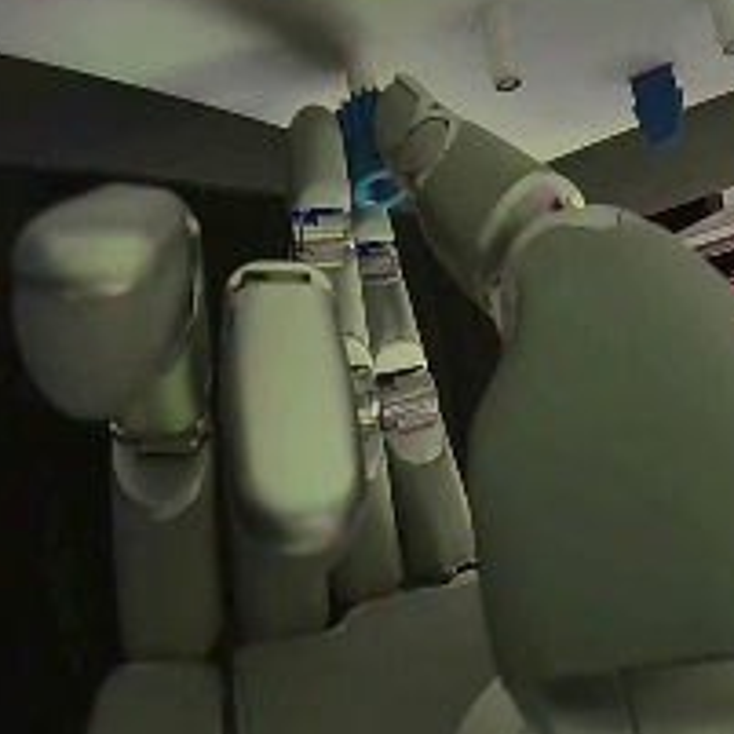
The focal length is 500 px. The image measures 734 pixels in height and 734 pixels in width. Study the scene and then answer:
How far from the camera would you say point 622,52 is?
138mm

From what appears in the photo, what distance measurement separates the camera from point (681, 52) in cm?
13.8

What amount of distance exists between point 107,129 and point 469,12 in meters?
0.114

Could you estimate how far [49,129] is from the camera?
13.1cm

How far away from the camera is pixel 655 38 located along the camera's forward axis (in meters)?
0.129

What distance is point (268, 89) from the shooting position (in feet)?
0.432

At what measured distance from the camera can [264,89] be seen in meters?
0.132

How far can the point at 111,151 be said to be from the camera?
0.155 metres

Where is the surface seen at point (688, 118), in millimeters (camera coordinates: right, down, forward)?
(171, -107, 212)

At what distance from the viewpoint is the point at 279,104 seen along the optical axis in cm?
14.1

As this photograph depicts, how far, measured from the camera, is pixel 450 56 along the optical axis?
13.2cm

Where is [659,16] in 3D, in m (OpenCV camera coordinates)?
(0.087, -0.087, 0.117)

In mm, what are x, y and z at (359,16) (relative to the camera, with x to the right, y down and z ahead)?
(-4, -67, 107)
